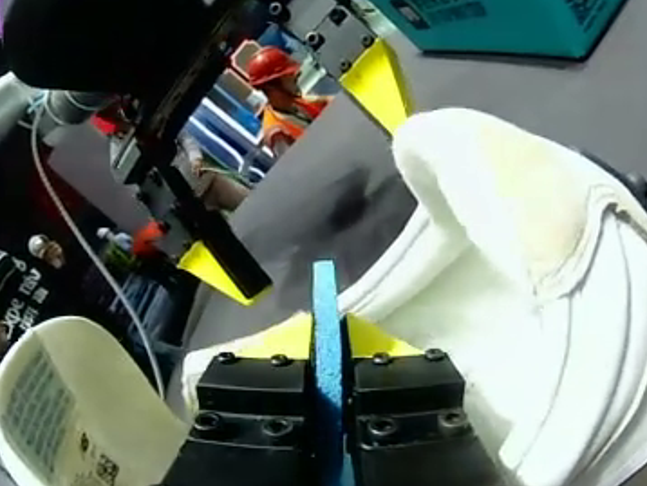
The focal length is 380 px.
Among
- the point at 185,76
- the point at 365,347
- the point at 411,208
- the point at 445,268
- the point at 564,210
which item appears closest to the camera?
the point at 564,210

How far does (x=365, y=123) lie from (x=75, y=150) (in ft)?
17.39

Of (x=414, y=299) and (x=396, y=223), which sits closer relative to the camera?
(x=414, y=299)

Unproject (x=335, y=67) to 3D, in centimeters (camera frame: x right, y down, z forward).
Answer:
(0.4, -5.8, 11.8)

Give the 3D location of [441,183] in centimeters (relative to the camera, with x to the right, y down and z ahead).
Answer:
(2.8, -1.3, 8.6)

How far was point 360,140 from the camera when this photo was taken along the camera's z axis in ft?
1.69

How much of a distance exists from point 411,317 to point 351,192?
30.3cm

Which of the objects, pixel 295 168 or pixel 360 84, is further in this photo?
pixel 295 168

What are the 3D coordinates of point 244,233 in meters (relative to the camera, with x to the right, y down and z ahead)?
(-0.152, -0.016, 0.732)

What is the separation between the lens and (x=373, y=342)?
10.1 cm

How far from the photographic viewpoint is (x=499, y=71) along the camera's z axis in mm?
302

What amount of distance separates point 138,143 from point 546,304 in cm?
17.7

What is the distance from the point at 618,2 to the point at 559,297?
0.28 m

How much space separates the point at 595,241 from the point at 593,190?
0.47 inches

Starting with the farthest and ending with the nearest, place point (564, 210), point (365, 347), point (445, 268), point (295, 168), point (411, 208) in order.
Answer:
point (295, 168)
point (411, 208)
point (445, 268)
point (365, 347)
point (564, 210)

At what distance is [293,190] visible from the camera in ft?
2.10

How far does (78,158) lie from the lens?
175.05 inches

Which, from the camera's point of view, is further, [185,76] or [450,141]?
[185,76]

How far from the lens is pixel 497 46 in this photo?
29.8cm

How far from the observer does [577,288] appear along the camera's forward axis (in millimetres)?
63

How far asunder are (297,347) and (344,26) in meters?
0.10

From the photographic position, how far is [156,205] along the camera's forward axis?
171 millimetres

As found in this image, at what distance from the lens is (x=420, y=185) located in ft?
0.32
